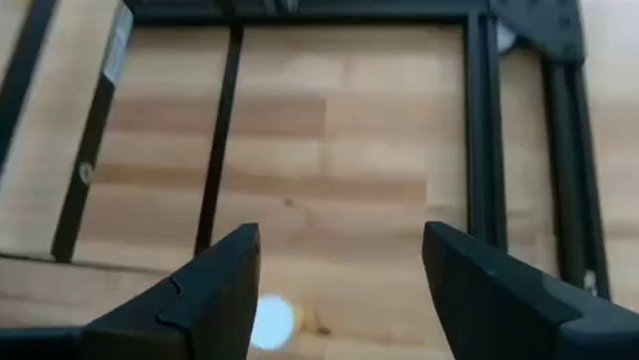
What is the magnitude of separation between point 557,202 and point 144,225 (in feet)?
0.943

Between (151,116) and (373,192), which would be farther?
(151,116)

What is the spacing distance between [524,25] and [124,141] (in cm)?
31.5

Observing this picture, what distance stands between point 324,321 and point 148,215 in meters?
0.150

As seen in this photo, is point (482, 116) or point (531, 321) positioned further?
point (482, 116)

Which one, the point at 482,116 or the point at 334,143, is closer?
the point at 482,116

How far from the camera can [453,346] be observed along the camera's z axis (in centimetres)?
9.2

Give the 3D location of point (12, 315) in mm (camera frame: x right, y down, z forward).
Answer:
(-222, 98, 298)

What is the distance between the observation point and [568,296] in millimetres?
68

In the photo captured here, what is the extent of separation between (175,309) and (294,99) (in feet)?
0.910

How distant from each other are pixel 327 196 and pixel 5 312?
24.8 cm

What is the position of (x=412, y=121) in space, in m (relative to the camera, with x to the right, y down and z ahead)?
(0.069, -0.043, 0.312)

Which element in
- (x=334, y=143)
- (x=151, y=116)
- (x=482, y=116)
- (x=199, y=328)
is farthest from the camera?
(x=151, y=116)

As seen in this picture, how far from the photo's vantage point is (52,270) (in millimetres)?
305

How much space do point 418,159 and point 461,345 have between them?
0.225 meters

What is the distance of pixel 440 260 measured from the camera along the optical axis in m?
0.096

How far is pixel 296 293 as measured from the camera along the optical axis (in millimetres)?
286

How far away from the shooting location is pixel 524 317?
0.218 ft

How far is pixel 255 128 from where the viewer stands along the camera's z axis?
0.324 m

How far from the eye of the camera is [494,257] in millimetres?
84

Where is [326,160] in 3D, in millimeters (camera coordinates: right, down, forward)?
(5, -15, 311)

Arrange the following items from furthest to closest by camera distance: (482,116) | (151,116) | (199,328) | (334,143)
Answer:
(151,116)
(334,143)
(482,116)
(199,328)

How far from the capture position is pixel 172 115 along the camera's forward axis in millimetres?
333
